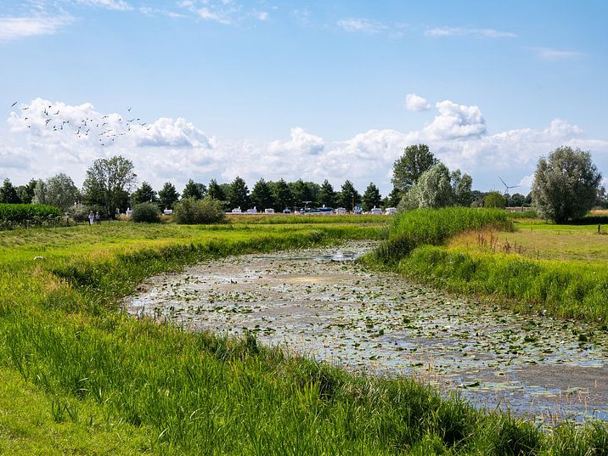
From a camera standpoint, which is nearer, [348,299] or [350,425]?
[350,425]

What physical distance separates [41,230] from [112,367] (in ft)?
151

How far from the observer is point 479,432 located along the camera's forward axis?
8.53m

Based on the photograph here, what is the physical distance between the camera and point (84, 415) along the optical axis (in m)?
8.87

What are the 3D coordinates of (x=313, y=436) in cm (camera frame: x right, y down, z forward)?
(14, 298, 804)

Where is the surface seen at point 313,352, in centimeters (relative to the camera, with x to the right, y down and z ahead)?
(26, 327, 1477)

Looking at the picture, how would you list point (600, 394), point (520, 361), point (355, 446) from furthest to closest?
1. point (520, 361)
2. point (600, 394)
3. point (355, 446)

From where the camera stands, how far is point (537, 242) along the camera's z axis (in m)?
34.6

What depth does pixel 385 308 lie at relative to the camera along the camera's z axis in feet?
70.6

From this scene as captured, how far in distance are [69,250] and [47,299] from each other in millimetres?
18737

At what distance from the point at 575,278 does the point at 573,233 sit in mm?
26497

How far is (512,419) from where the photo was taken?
9035mm

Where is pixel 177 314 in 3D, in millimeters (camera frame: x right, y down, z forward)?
(-4624, 3160, 20684)

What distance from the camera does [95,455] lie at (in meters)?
7.58

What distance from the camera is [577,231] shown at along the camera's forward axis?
48822 mm

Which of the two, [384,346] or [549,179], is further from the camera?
[549,179]

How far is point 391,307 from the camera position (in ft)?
71.2

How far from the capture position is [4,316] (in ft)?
49.1

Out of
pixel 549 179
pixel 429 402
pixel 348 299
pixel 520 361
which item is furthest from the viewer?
pixel 549 179

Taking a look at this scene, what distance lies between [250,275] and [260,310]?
1126 cm

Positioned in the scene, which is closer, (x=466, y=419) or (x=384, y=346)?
(x=466, y=419)

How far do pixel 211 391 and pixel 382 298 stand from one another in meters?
14.8

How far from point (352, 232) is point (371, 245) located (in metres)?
13.2
